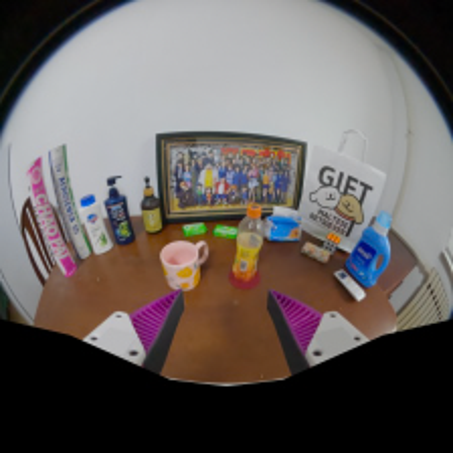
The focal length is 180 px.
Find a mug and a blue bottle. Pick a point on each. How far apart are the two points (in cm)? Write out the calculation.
Mug: at (180, 274), depth ≈ 38.7 cm
Blue bottle: at (373, 243), depth ≈ 40.4 cm
Gap in the image plane ≈ 56.3 cm
Depth gap = 40.4 − 38.7 = 1.7 cm
Straight-line distance = √(gap in the image plane² + depth gap²) = √(56.3² + 1.7²) = 56.3 cm
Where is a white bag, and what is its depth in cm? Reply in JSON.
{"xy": [342, 195], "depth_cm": 53.7}
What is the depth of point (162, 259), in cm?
39.1
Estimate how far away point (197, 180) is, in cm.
65.3
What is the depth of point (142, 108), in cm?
50.3
